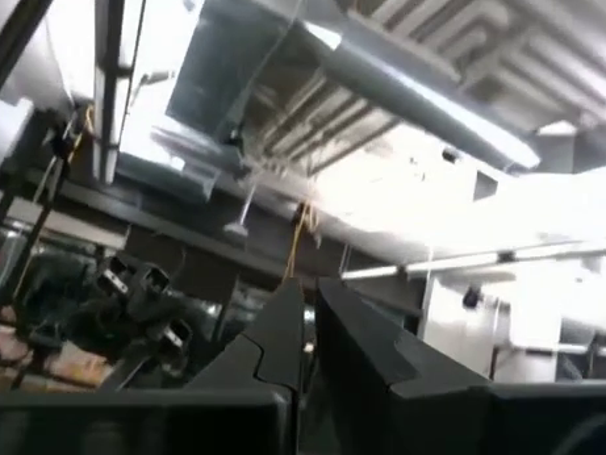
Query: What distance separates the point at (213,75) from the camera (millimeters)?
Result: 2827 mm
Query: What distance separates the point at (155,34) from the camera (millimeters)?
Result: 2573 mm
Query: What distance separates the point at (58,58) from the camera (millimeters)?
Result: 2881 mm
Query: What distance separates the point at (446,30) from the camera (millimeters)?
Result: 2225 mm
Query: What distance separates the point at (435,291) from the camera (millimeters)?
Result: 4570 mm
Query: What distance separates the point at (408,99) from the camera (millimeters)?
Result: 2505 mm
